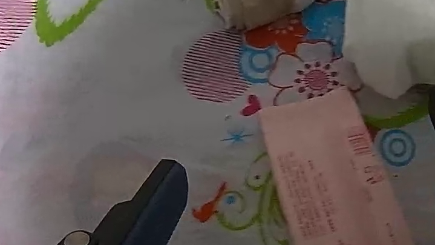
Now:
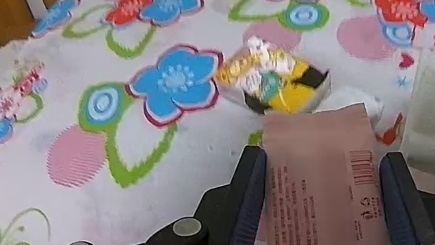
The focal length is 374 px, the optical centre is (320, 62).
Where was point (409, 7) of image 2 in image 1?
out of view
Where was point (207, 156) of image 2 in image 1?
[152, 1]
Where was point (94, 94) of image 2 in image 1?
out of view
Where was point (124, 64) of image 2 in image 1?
out of view
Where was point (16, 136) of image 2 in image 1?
out of view
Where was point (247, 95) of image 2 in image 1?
out of view
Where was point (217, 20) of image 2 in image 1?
out of view
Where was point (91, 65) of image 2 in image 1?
out of view
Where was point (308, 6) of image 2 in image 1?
out of view
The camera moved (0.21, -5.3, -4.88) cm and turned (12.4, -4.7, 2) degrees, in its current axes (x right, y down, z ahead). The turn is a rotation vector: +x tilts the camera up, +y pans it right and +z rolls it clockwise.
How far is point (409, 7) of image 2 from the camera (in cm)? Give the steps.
Match in image 1: out of view, so can't triangulate
Depth by eye ≈ 37.7 cm
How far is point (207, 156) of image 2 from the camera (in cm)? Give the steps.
Match in image 1: (152, 1)
Lens distortion: too large to triangulate
Depth by eye ≈ 24.2 cm
